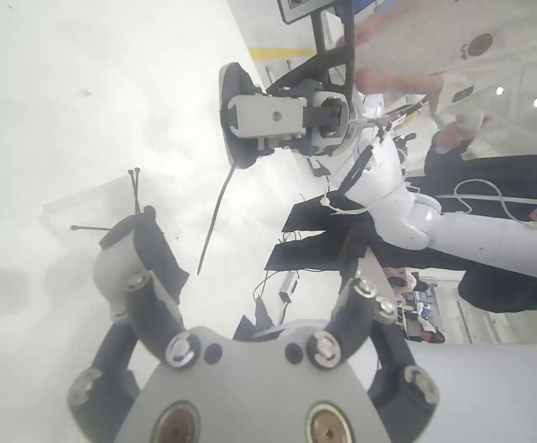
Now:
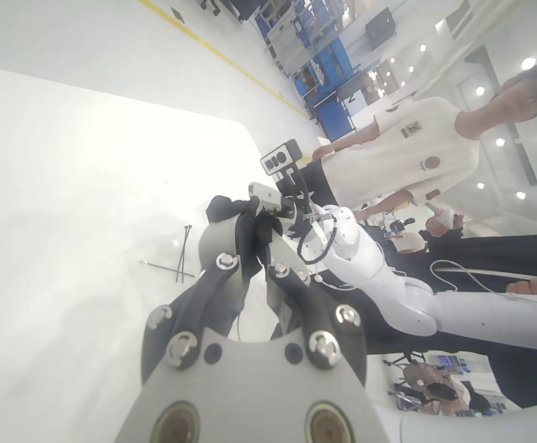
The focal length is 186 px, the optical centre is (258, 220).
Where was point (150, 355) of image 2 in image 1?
moved
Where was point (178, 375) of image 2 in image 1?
on the gripper
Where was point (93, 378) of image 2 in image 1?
[44, 375]
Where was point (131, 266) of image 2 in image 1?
[56, 238]
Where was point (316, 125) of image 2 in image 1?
out of view
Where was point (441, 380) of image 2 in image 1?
[398, 274]
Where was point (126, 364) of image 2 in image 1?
[87, 349]
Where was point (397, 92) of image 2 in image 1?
out of view
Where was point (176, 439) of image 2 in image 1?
on the gripper
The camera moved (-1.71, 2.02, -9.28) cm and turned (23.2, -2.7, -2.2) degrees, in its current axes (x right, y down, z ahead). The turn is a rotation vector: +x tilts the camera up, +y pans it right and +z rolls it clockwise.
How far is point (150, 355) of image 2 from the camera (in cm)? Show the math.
In image 1: it moved, so can't triangulate
Depth by eye ≈ 6.1 cm
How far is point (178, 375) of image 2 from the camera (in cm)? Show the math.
In image 1: it moves with the camera, so can't triangulate
Depth by eye ≈ 5.5 cm
